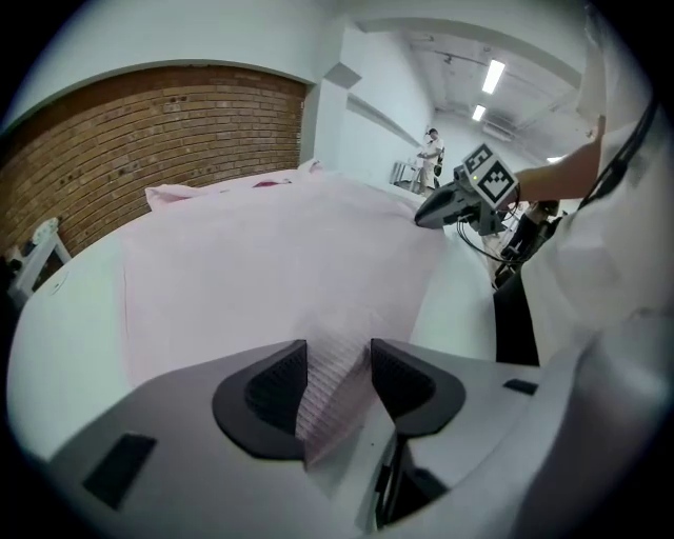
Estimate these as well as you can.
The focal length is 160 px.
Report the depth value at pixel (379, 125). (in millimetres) 2245 mm
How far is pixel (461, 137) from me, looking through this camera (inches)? 142.0 in
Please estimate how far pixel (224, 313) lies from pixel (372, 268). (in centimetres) 13.6 cm
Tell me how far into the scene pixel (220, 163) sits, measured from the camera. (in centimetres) 92.7 cm
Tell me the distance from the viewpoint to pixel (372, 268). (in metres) 0.150 m
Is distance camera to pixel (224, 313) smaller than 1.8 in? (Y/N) N
